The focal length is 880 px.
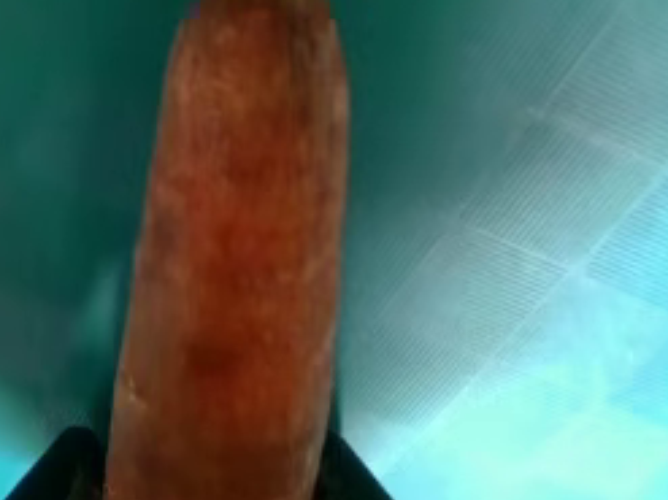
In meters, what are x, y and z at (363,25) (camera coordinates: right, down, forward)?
(0.002, -0.018, 0.068)

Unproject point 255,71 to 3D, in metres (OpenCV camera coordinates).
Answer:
(-0.006, -0.013, 0.062)

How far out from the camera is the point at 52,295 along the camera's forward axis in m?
0.085

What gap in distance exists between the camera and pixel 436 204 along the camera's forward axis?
0.079 m

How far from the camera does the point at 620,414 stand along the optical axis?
0.096 meters

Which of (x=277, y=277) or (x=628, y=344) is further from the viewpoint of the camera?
(x=628, y=344)

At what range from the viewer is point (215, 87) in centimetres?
6.3

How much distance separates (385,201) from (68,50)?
3.0 cm

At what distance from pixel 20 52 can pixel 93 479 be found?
0.141ft

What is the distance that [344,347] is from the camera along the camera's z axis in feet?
0.293

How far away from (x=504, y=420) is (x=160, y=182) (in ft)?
0.156

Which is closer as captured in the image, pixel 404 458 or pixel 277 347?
pixel 277 347

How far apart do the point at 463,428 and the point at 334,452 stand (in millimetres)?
16

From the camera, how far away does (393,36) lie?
69 millimetres

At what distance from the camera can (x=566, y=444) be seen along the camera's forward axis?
0.324 ft

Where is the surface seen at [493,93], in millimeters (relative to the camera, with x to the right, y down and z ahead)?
(13, -13, 73)

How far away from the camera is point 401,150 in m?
0.076

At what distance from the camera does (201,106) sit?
2.49 inches

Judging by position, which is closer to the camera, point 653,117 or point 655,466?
point 653,117
